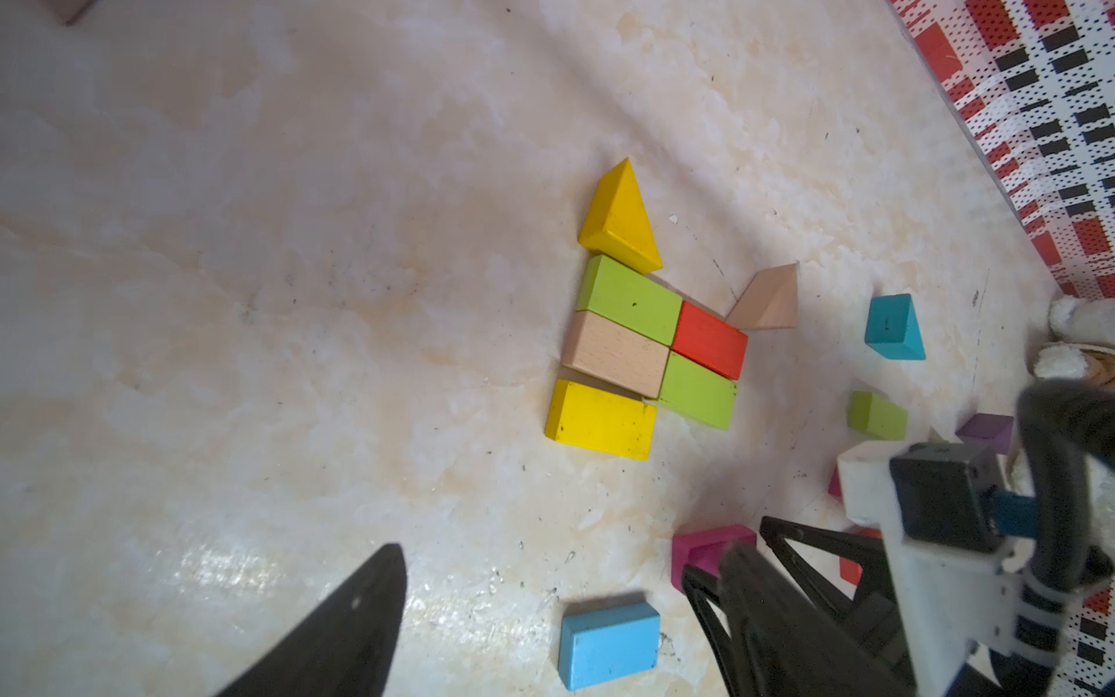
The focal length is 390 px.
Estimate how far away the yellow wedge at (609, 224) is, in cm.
20.3
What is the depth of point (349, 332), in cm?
17.3
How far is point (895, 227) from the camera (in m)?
0.371
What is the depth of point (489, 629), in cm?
19.8
